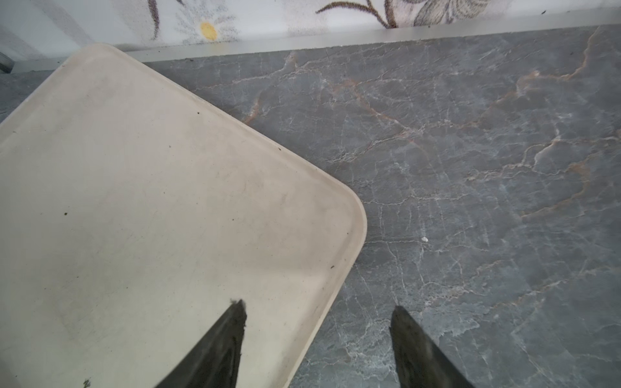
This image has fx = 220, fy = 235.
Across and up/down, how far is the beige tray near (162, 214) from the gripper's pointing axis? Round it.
Left: 14 centimeters, down: 2 centimeters.

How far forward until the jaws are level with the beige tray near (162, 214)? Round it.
11 centimeters.

